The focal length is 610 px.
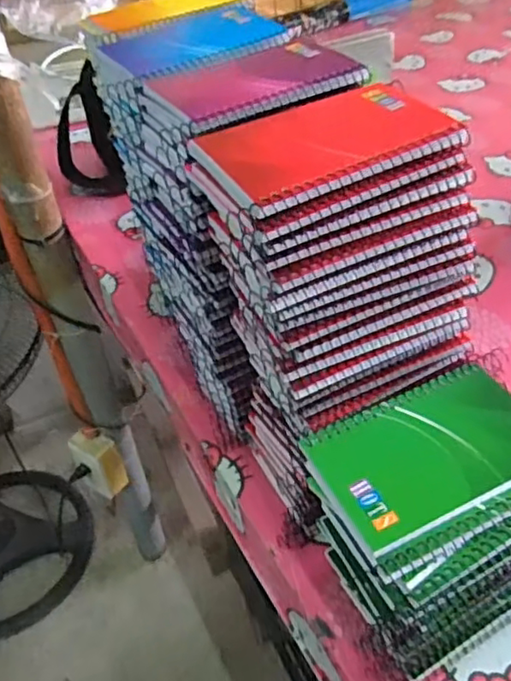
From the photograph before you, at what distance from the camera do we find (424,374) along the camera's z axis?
0.42 m

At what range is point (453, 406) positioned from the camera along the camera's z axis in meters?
0.37

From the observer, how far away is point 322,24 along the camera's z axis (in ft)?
4.29

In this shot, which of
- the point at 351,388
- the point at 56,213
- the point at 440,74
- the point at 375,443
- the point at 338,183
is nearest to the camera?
the point at 338,183

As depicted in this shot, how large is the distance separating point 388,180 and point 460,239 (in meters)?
0.07

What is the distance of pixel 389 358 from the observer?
0.39m

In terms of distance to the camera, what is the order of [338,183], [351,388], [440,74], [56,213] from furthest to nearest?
1. [440,74]
2. [56,213]
3. [351,388]
4. [338,183]

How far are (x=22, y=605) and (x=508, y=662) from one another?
118.6 cm

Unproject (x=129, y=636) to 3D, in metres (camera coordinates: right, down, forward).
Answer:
(-0.255, 0.601, 1.242)

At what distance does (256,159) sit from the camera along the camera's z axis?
323 millimetres

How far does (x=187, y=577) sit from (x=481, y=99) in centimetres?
111.2

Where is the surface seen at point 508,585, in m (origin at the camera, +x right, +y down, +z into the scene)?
(0.160, 0.155, 0.388)

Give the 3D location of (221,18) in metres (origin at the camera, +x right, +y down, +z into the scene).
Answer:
(-0.028, -0.267, 0.507)

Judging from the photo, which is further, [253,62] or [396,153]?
[253,62]

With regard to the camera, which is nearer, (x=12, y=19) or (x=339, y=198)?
(x=339, y=198)

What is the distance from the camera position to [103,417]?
1059mm

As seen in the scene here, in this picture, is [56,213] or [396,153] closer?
[396,153]

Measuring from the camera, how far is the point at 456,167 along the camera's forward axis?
13.35 inches

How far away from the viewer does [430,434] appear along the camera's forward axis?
0.36m

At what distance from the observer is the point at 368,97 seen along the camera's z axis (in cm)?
36.9

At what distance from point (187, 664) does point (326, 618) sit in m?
0.90

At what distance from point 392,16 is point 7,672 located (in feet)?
5.30

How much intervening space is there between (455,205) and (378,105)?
0.248ft
